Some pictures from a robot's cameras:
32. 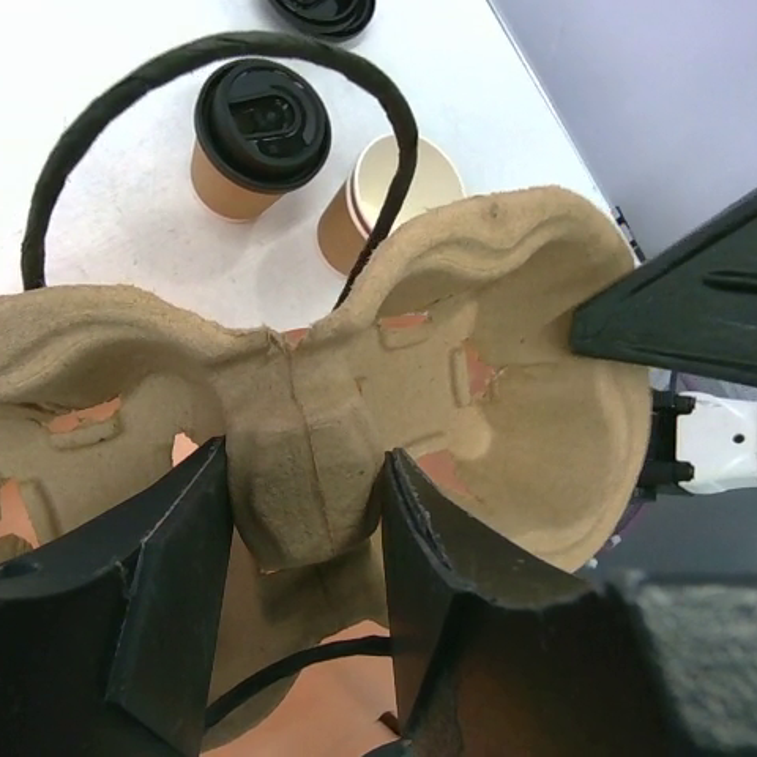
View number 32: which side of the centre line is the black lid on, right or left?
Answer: left
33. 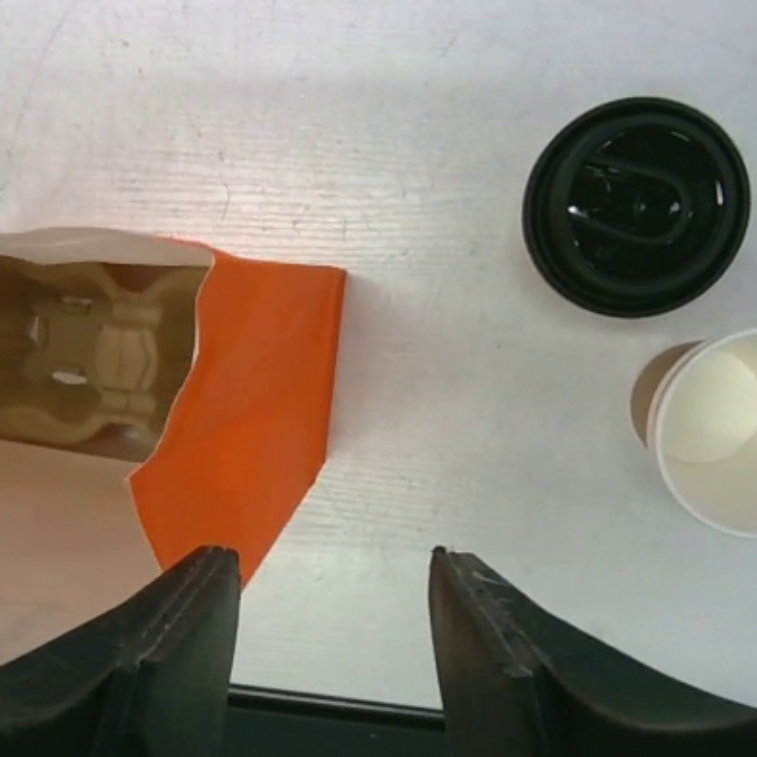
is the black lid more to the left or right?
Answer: right
